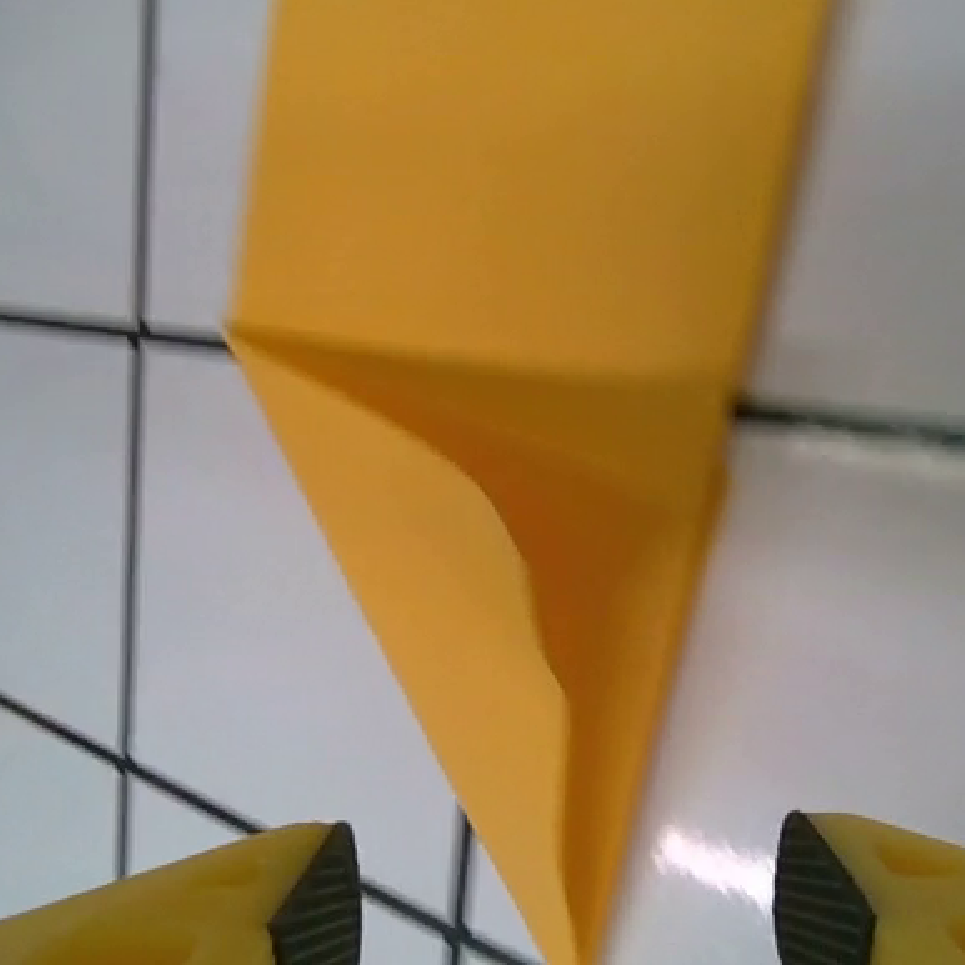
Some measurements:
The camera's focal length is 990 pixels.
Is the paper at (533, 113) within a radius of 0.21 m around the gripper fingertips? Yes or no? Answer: Yes.
